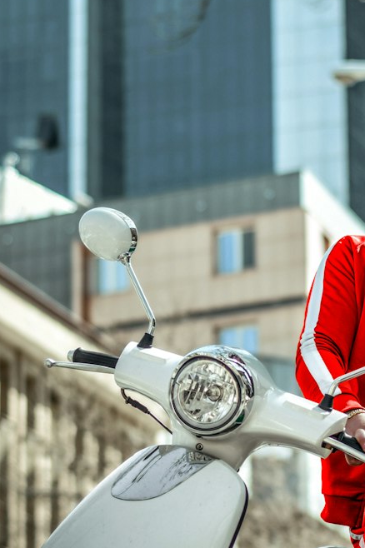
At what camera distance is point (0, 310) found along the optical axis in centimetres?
4503

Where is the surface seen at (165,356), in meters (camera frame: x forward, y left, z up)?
(4.46, 0.04, -0.21)

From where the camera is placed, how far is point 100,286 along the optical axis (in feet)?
221

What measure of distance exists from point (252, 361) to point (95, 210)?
0.63 metres

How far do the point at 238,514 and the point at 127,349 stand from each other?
0.54 metres

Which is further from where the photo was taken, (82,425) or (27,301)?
(27,301)

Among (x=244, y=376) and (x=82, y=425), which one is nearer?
(x=244, y=376)

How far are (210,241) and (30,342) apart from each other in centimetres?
1839

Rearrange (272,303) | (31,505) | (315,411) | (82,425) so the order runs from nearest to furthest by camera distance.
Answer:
(315,411), (82,425), (31,505), (272,303)

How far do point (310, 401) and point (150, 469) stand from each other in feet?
1.43

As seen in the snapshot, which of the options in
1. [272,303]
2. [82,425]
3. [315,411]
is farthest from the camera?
[272,303]

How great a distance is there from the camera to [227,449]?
171 inches

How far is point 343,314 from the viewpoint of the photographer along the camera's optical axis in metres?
4.77

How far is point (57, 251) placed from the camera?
67.2 metres

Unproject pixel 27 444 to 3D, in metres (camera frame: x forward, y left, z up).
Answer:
(46.37, 4.11, -4.51)

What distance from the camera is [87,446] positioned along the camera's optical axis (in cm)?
3442

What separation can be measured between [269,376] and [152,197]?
6195 centimetres

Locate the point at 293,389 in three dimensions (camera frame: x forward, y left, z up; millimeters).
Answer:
(49455, -3150, -3266)

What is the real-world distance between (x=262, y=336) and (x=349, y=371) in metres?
58.4

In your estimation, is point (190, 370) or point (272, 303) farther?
point (272, 303)

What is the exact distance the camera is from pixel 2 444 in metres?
45.7

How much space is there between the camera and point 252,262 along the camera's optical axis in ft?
208

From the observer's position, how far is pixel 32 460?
44271 millimetres
